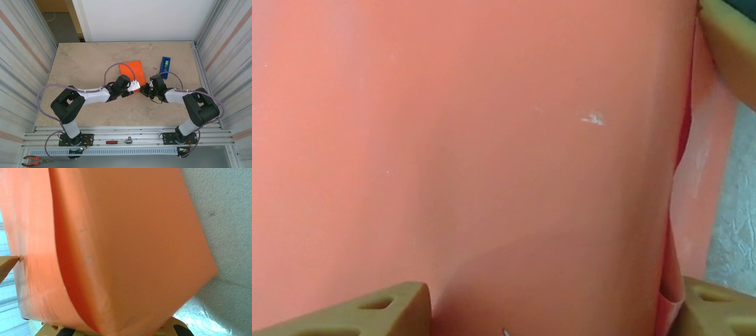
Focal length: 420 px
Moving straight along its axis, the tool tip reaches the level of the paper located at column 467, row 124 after 0.8 in.
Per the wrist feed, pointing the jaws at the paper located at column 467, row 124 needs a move up.
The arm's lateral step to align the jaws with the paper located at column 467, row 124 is 0.7 in left.
